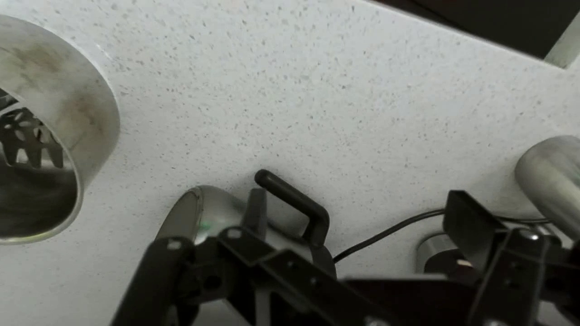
- which nearer the point at column 367, row 271 vs the point at column 499, row 137: the point at column 499, row 137
- the point at column 91, row 311 vs the point at column 147, row 35 closest: the point at column 147, row 35
- the kettle seen at column 217, row 206 depth (from camera): 31.9 centimetres
- the point at column 123, row 210 vs the point at column 387, row 98 depth delta: 7.6 centimetres
- the point at column 529, row 21 camera depth: 31.7 centimetres
- straight-line distance the kettle seen at column 217, row 206 to the point at column 91, row 311: 38.9 centimetres
- estimated 3D distance, the point at column 499, row 137 to the point at column 367, row 271: 26.1 centimetres
